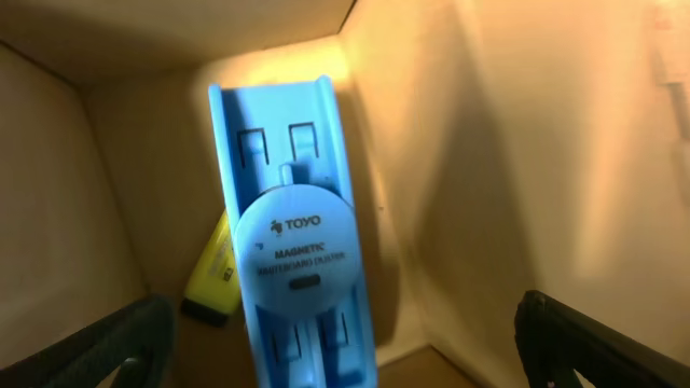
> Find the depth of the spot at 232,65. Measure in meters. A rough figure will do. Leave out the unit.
0.17
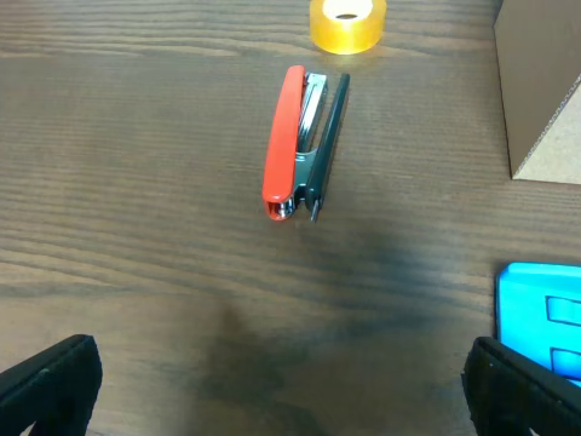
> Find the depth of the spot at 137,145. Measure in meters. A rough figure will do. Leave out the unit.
0.25
